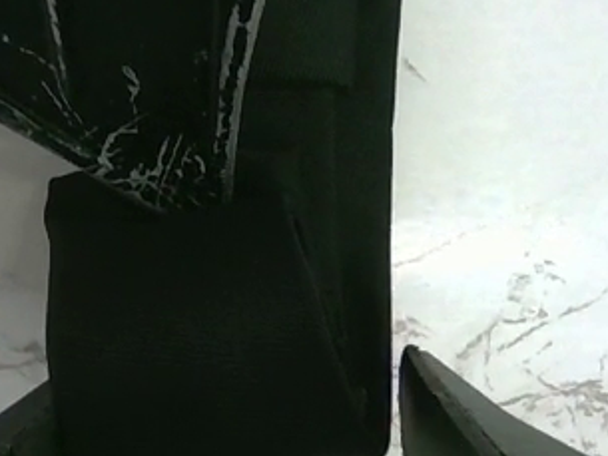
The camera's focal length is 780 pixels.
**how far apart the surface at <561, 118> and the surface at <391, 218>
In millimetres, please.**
39 mm

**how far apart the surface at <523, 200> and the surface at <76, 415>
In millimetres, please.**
97 mm

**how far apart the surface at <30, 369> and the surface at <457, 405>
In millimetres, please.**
86 mm

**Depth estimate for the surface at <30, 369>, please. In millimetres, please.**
153 mm

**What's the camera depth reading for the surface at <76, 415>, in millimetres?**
116 mm

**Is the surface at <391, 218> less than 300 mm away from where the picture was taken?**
Yes

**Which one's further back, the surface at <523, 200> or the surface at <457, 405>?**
The surface at <523, 200>

